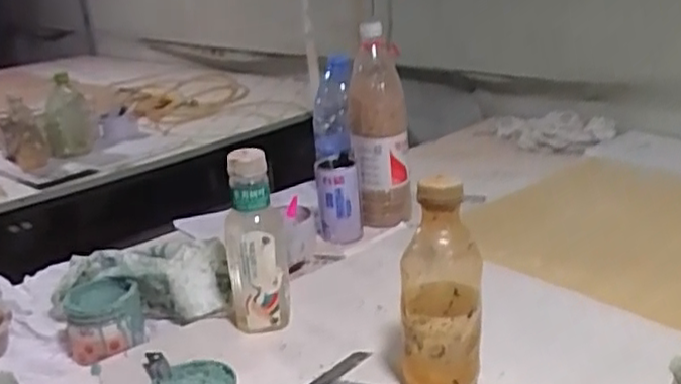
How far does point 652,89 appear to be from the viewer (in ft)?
4.126

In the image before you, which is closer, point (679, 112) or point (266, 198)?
point (266, 198)

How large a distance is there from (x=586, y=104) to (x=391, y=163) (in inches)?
21.44

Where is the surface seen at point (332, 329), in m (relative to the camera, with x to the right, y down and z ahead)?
(-0.008, 0.151, 0.757)

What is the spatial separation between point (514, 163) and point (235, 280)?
0.718 meters

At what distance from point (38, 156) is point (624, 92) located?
48.40 inches

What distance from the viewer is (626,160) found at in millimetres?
1218

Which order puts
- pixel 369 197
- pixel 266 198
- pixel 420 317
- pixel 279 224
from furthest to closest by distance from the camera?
pixel 369 197, pixel 279 224, pixel 266 198, pixel 420 317

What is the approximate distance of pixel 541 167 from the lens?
128.5 cm

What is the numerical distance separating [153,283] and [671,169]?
0.855 meters

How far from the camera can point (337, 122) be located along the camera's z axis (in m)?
1.189

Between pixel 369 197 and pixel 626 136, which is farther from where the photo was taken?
pixel 626 136

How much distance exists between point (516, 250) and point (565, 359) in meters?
0.218

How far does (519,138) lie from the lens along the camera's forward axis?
4.409 feet

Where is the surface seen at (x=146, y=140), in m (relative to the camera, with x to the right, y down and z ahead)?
(-0.524, -0.138, 1.865)

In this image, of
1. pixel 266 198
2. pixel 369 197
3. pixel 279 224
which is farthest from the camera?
pixel 369 197

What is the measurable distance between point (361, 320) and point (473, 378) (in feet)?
0.578

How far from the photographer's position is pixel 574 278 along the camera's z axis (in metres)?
0.882

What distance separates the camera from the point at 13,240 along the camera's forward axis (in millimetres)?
1417

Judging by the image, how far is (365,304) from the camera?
0.813 meters

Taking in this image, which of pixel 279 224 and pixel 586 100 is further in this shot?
pixel 586 100

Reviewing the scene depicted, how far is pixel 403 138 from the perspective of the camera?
3.377 ft

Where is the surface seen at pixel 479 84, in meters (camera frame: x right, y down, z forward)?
(0.321, -0.248, 1.596)
